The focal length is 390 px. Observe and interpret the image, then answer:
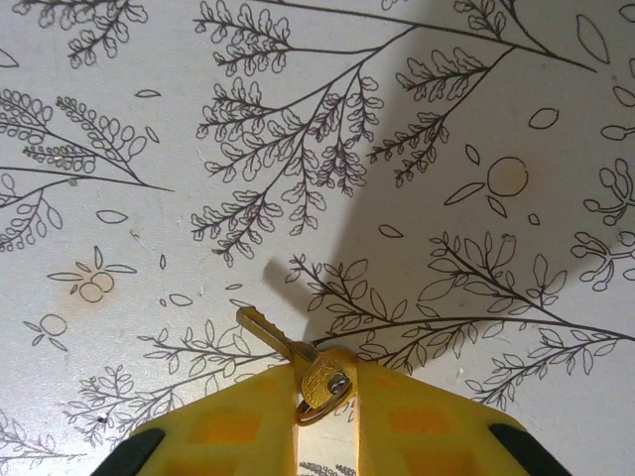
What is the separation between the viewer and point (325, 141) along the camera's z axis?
81mm

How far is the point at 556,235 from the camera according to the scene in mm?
87

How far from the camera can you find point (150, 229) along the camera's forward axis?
0.09m

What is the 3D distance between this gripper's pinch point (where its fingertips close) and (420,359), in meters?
0.02

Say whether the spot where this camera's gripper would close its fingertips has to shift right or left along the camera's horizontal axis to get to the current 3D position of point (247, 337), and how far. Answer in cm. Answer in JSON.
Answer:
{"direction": "left", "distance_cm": 1.8}

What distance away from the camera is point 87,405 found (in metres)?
0.10

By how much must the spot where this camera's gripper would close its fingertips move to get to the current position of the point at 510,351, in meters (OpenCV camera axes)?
(0.045, -0.008, 0.001)

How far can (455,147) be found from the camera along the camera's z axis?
0.270 ft

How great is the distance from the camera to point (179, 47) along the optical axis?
77 mm

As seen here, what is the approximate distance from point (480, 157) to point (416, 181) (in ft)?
0.05

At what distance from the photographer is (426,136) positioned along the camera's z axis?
0.08 meters

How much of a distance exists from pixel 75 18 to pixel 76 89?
0.044 feet

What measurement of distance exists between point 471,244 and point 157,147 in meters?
0.07

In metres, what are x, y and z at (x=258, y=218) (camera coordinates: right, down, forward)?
(-0.014, -0.004, 0.085)

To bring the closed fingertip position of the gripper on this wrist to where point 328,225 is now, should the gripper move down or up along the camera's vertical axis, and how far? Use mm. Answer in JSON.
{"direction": "up", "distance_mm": 38}

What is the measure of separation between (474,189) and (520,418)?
2.41 inches

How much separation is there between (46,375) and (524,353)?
117 millimetres

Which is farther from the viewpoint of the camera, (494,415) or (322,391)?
(322,391)

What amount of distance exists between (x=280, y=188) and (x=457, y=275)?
0.147 feet

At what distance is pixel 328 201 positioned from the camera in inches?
3.32

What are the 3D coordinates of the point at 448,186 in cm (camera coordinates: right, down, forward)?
(2.8, -1.1, 8.4)

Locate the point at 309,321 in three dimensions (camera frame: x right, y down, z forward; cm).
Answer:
(-0.3, 2.0, 9.1)

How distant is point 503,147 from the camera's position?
8.2 cm

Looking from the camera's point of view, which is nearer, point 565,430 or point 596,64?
point 596,64

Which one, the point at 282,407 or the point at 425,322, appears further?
the point at 425,322
